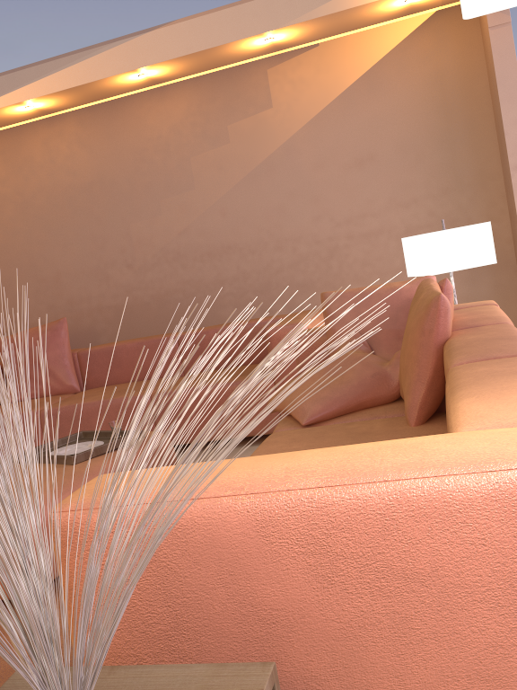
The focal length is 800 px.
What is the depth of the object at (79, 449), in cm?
348.5
